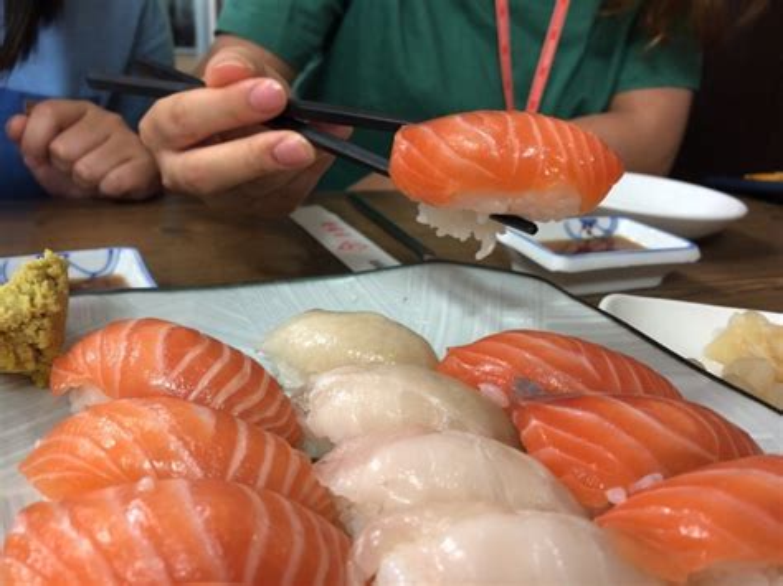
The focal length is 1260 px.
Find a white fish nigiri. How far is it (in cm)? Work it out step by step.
Pixel: (435, 476)
Endpoints: (316, 472), (570, 496)
Size in the image = √((570 - 316)² + (496 - 472)²) = 255 px
Physical size ≈ 7.0 cm
Depth = focal length × physical size / size in the image = 1260 × 7.0 / 255 = 34.6 cm
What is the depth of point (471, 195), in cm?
39.3
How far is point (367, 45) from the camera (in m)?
0.693
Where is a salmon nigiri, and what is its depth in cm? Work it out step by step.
Pixel: (169, 451)
Endpoints: (37, 444), (311, 464)
Size in the image = √((311 - 37)² + (464 - 444)²) = 275 px
Physical size ≈ 7.4 cm
Depth = focal length × physical size / size in the image = 1260 × 7.4 / 275 = 33.9 cm
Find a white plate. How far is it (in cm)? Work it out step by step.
Pixel: (598, 263)
Endpoints: (509, 253), (699, 256)
Size in the image = √((699 - 509)² + (256 - 253)²) = 190 px
Physical size ≈ 7.9 cm
Depth = focal length × physical size / size in the image = 1260 × 7.9 / 190 = 52.4 cm
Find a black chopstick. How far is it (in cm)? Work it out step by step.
Pixel: (286, 119)
Endpoints: (88, 76), (537, 228)
Size in the image = √((537 - 88)² + (228 - 76)²) = 474 px
Physical size ≈ 17.6 cm
Depth = focal length × physical size / size in the image = 1260 × 17.6 / 474 = 46.8 cm
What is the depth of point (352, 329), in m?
0.423
